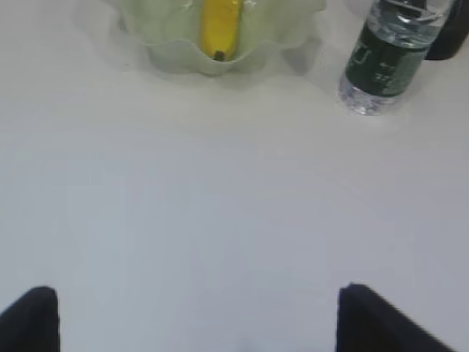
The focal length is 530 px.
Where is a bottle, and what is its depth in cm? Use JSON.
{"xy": [411, 8], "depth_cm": 41.5}
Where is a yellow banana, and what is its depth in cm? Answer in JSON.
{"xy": [221, 9], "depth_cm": 51.2}
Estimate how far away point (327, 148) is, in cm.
46.9
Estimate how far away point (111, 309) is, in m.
0.356
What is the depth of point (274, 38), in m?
0.540
